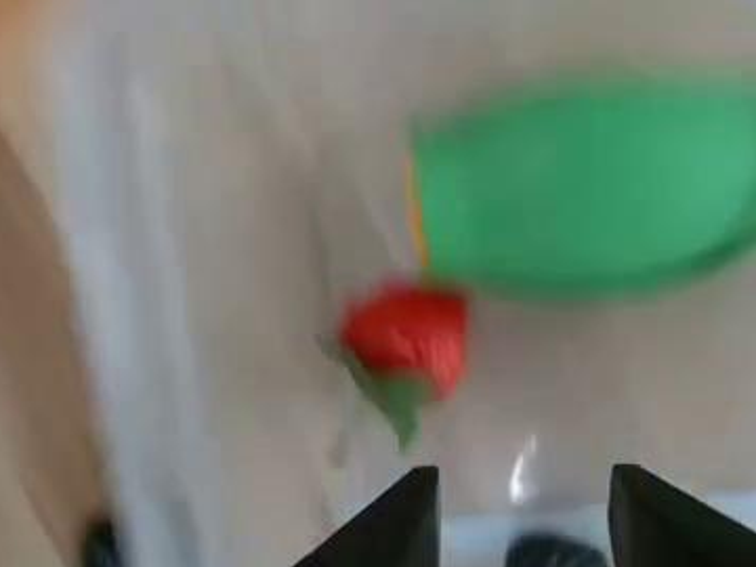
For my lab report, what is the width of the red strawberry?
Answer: 3 cm
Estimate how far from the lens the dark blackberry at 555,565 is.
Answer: 17 cm
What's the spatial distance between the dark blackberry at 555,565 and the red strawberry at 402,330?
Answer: 7 cm
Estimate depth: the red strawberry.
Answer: 15 cm
